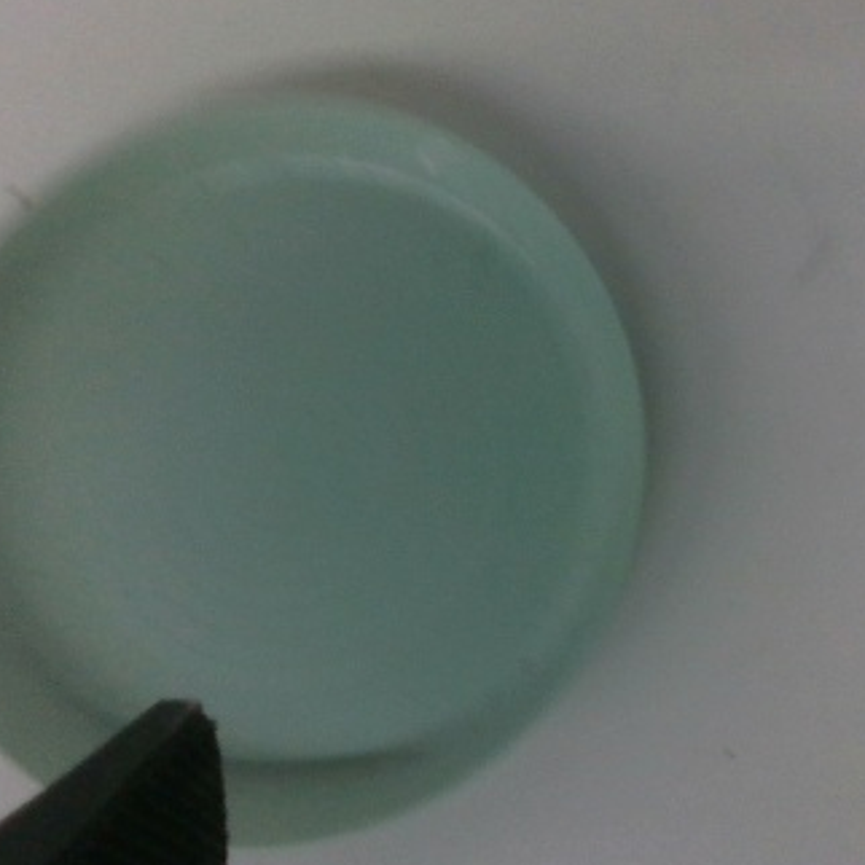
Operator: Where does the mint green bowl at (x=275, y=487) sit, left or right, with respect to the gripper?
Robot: left
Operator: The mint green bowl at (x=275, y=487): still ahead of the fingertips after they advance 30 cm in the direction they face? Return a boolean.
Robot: false
